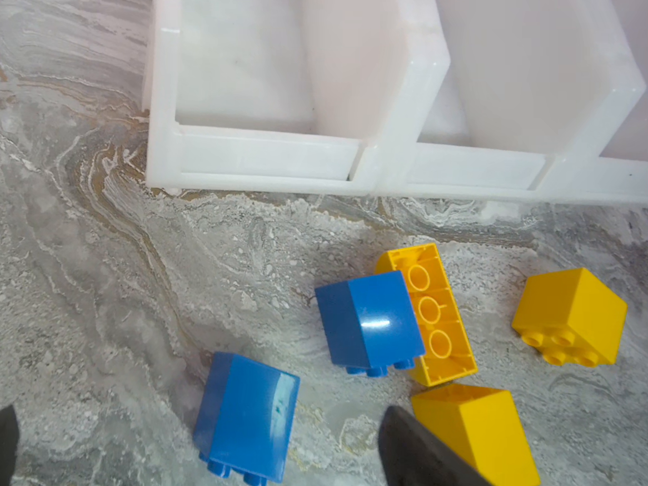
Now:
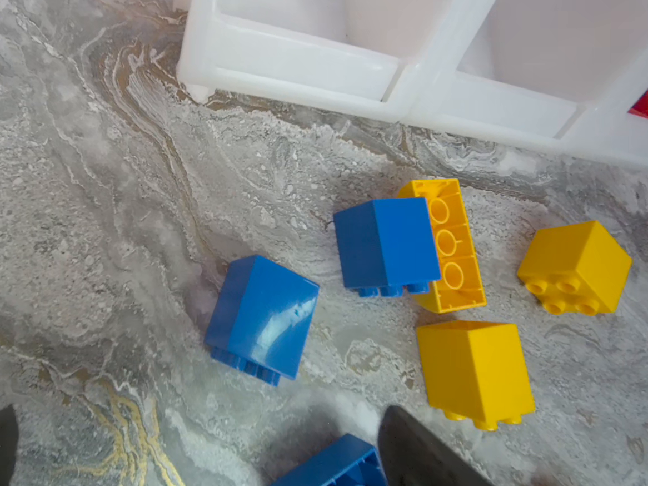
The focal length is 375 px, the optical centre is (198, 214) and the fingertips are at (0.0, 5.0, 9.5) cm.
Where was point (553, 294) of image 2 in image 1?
[550, 346]
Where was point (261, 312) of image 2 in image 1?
[242, 413]
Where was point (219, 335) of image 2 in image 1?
[207, 433]
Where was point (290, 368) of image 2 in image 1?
[275, 471]
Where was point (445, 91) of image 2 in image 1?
[410, 162]
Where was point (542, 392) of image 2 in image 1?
[553, 451]
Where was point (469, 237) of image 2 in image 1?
[452, 301]
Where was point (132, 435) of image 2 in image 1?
out of view
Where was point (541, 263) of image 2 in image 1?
[532, 317]
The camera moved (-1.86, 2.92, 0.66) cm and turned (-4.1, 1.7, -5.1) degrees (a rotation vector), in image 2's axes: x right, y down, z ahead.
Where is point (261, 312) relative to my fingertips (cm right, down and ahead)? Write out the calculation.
In image 1: (242, 413)
Lens distortion: small, but non-square pixels can throw off triangulation
Estimated depth ≈ 15.2 cm
Right of the camera ≈ 2.6 cm
Down from the camera ≈ 3.7 cm
Offset = (right, down, depth) - fingertips = (2.6, 3.7, 15.2) - (0.0, 5.0, 9.5) = (2.6, -1.3, 5.7) cm
Between the fingers? no
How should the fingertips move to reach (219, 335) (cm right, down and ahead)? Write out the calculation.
In image 1: (207, 433)
Lens distortion: small, but non-square pixels can throw off triangulation
Estimated depth ≈ 15.6 cm
Right of the camera ≈ 0.9 cm
Down from the camera ≈ 4.7 cm
Offset = (right, down, depth) - fingertips = (0.9, 4.7, 15.6) - (0.0, 5.0, 9.5) = (0.9, -0.3, 6.1) cm
Between the fingers? no
